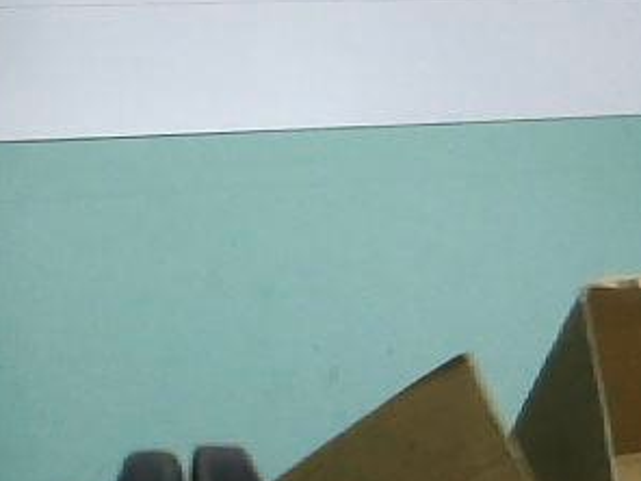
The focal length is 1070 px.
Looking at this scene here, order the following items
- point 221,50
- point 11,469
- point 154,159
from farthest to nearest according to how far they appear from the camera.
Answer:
1. point 221,50
2. point 154,159
3. point 11,469

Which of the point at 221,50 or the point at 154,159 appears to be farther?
the point at 221,50

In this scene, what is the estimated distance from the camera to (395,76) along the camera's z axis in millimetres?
1974

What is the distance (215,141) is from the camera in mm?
622

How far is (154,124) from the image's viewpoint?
1696 mm

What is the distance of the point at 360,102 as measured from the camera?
1875 mm

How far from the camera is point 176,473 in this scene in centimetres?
10.7

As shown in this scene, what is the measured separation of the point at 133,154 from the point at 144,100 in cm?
117.4

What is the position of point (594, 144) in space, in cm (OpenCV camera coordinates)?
(16.8, -6.0, 69.9)

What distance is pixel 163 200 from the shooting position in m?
0.569

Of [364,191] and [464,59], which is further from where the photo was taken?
[464,59]

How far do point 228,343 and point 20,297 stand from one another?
100mm

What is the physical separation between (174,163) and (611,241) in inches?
9.65

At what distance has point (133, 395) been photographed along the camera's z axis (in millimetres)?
460

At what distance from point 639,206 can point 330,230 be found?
0.192 m

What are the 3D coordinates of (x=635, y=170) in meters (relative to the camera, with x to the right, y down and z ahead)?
(0.188, -0.043, 0.684)

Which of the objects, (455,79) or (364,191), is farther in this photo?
(455,79)

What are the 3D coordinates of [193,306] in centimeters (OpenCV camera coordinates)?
(-6.1, 3.2, 51.0)

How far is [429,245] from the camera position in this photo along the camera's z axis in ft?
1.914

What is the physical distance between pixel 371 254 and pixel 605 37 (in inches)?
71.80

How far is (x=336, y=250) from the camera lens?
56.6 cm

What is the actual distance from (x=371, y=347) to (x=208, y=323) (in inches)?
3.05

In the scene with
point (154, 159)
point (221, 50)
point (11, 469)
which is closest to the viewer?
point (11, 469)
